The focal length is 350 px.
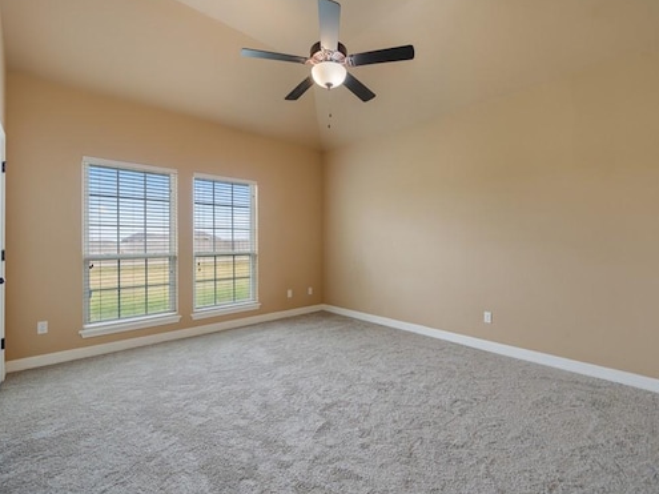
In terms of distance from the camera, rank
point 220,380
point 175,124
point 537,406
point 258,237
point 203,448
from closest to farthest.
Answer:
point 203,448 → point 537,406 → point 220,380 → point 175,124 → point 258,237

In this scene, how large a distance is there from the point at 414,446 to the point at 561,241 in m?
2.50

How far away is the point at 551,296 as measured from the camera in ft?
11.2

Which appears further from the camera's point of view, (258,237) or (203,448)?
(258,237)

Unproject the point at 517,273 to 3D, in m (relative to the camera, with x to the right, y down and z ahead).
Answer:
(2.05, 0.29, 3.66)

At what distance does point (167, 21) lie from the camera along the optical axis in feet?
11.4

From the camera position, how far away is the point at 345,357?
375 centimetres

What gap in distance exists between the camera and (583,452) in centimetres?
202

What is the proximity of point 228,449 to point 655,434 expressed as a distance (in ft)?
9.10

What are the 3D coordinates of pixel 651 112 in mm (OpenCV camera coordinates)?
(2727, -1137, 2789)

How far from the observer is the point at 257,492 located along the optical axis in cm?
180

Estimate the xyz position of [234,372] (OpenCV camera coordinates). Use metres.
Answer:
(-0.90, 1.21, 3.41)

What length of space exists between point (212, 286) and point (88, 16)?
3168 mm

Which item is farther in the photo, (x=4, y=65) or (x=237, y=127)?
(x=237, y=127)

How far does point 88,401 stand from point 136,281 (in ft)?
5.58

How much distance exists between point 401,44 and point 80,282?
4.23 meters

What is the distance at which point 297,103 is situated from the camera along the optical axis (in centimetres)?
491

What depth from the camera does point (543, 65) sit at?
3275 millimetres

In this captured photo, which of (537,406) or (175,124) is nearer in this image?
(537,406)

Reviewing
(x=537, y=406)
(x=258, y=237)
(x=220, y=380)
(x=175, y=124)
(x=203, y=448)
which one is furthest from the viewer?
(x=258, y=237)

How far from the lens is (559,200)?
3336mm

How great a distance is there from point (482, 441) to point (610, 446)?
0.78 m

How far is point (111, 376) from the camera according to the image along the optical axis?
3.35 m
